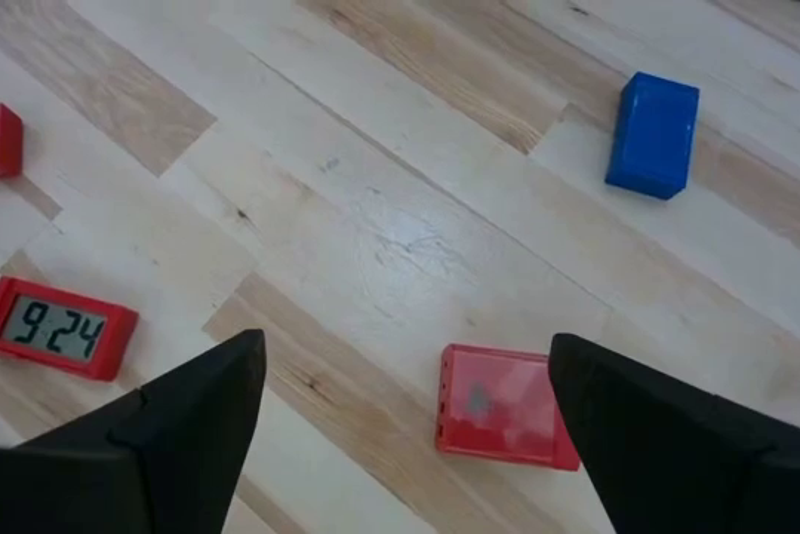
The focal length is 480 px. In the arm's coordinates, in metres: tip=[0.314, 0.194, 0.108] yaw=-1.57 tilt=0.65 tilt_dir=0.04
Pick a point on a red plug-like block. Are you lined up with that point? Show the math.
Red plug-like block: at (501, 423)
Spot straight below the gripper: (396, 383)
Gap right in the image: about 0.041 m
Gap up in the image: about -0.018 m
Image right, in the arm's axes = (cos(yaw), sin(yaw)) = (cos(-1.57), sin(-1.57)) = (0.001, -1.000)
Image up, in the arm's axes = (-sin(yaw), cos(yaw)) = (1.000, 0.001)
Move = gap right * image right + gap up * image up = 0.041 * (0.001, -1.000) + (-0.018) * (1.000, 0.001) = (-0.018, -0.041) m
Target = tip + move = (0.314, 0.194) + (-0.018, -0.041) = (0.296, 0.153) m
Distance to move = sqrt((-0.018)^2 + (-0.041)^2) = 0.045 m
Lined up (within 0.02 m)? 0.045 >= 0.02, so no
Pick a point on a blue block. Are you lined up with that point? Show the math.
Blue block: at (649, 165)
Spot straight below the gripper: (396, 383)
Gap right in the image: about 0.128 m
Gap up in the image: about 0.106 m
Image right, in the arm's axes = (cos(yaw), sin(yaw)) = (cos(-1.57), sin(-1.57)) = (0.001, -1.000)
Image up, in the arm's axes = (-sin(yaw), cos(yaw)) = (1.000, 0.001)
Move = gap right * image right + gap up * image up = 0.128 * (0.001, -1.000) + 0.106 * (1.000, 0.001) = (0.106, -0.128) m
Target = tip + move = (0.314, 0.194) + (0.106, -0.128) = (0.420, 0.066) m
Distance to move = sqrt(0.106^2 + (-0.128)^2) = 0.166 m
Lined up (within 0.02 m)? 0.166 >= 0.02, so no
